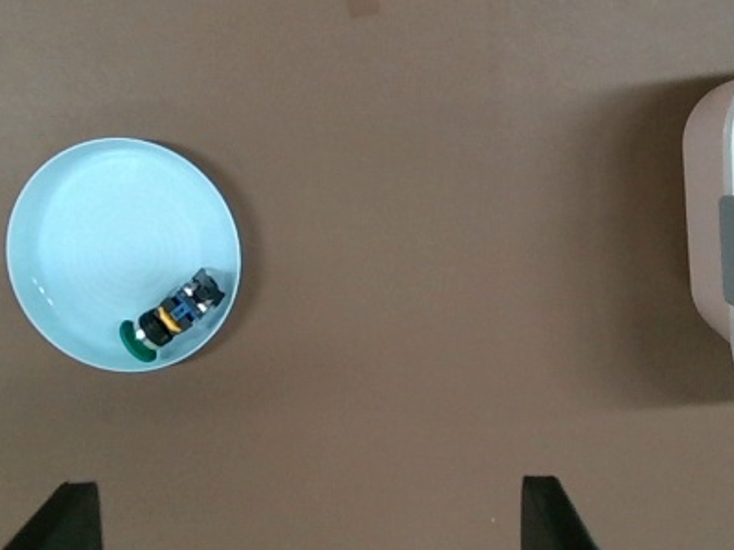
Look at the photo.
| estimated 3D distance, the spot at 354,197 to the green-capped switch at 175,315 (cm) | 16.2 |
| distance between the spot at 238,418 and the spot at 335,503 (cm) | 10.7 |
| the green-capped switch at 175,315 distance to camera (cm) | 53.7 |
